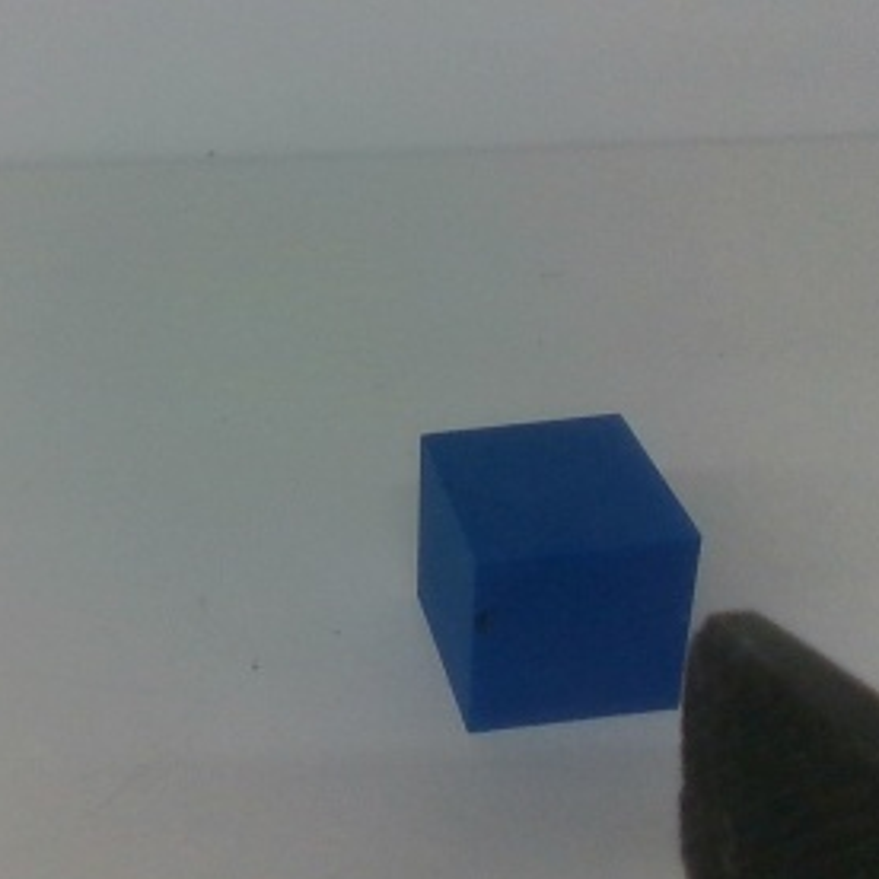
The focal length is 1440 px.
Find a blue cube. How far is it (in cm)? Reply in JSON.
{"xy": [562, 536], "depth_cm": 31.0}
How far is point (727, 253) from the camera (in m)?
0.539
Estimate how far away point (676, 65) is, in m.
0.617
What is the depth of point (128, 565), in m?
0.396
